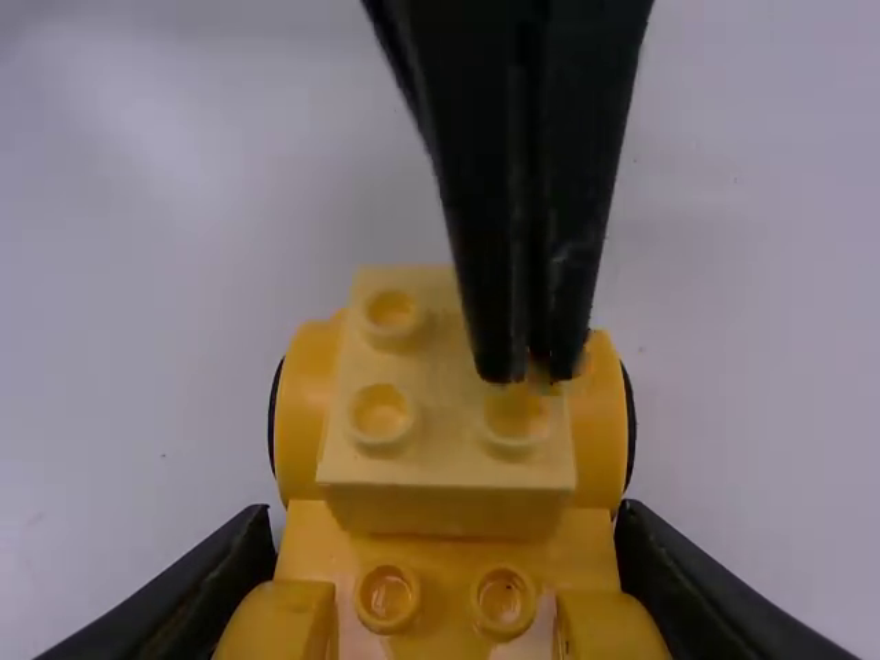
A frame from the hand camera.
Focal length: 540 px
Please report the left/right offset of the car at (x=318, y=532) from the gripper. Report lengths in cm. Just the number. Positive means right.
-2.0

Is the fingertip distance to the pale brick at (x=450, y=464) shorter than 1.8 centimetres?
No.

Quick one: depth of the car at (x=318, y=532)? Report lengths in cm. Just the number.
8.4

